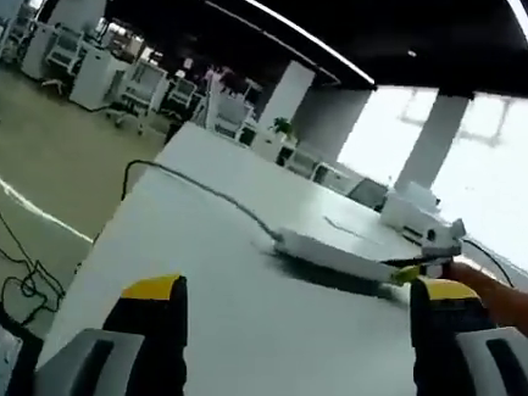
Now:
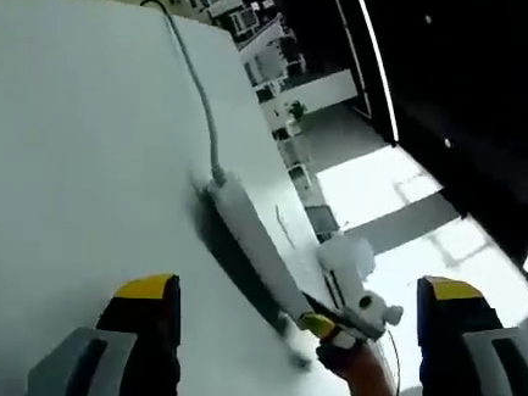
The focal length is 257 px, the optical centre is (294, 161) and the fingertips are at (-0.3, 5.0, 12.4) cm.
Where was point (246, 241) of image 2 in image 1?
[327, 259]
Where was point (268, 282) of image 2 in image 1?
[356, 273]
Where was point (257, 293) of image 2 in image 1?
[355, 284]
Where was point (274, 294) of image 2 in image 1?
[366, 276]
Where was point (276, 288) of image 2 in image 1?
[364, 272]
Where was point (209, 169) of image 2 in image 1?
[268, 237]
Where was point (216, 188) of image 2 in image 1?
[282, 245]
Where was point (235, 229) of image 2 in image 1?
[315, 258]
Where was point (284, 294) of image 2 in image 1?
[372, 272]
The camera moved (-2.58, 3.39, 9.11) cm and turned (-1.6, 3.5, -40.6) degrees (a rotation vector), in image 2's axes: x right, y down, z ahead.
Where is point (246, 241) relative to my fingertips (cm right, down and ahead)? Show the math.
Same point in image 1: (327, 259)
Lens distortion: small
Corrected for the turn = (327, 259) rotated by (1.6, -3.5, 40.6) degrees = (244, 244)
Shift in y = 244 − 241 = 3 px, too small to triangulate
Estimated depth ≈ 21.4 cm
Right of the camera ≈ -4.2 cm
Down from the camera ≈ 7.1 cm
From the fingertips = (right, down, depth) − fingertips = (-4.2, 7.1, 21.4) − (-0.3, 5.0, 12.4) = (-3.9, 2.1, 9.0) cm
Between the fingers? no
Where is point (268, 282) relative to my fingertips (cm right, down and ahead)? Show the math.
Same point in image 1: (356, 273)
Lens distortion: too large to triangulate
Estimated depth ≈ 23.8 cm
Right of the camera ≈ -2.6 cm
Down from the camera ≈ 12.2 cm
From the fingertips = (right, down, depth) − fingertips = (-2.6, 12.2, 23.8) − (-0.3, 5.0, 12.4) = (-2.3, 7.2, 11.4) cm
Between the fingers? no
